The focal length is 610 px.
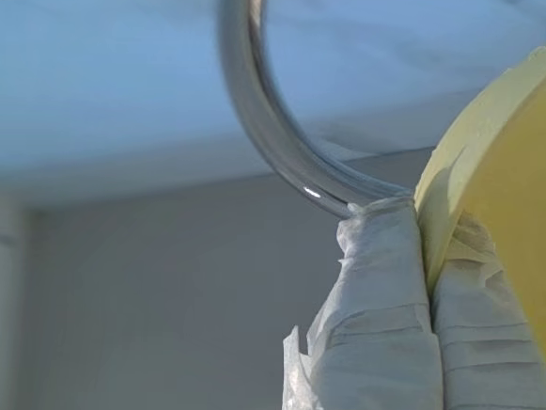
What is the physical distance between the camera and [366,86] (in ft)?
1.848

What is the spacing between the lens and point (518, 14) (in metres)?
0.476

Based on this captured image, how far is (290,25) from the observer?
48.0 centimetres

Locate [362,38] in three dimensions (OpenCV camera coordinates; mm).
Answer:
(74, -135, 501)

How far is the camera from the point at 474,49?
51.8cm

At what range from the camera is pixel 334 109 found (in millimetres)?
598

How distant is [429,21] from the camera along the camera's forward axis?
19.16 inches

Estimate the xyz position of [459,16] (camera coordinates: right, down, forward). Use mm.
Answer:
(148, -150, 479)

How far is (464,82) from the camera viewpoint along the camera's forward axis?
562mm

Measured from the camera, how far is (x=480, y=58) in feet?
1.746

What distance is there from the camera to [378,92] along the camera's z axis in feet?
1.887
